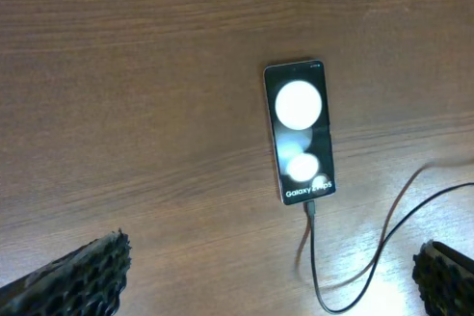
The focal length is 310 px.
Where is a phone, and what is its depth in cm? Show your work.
Pixel: (294, 80)
Edges: (292, 63), (310, 199)
Size in pixels = √((310 − 292)² + (199 − 63)²) = 137 px
Actual size ≈ 16.3 cm
Distance = focal length × actual size / size in pixels = 310 × 16.3 / 137 = 36.9 cm
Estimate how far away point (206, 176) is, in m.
0.353
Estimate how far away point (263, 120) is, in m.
0.359
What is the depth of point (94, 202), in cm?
32.7
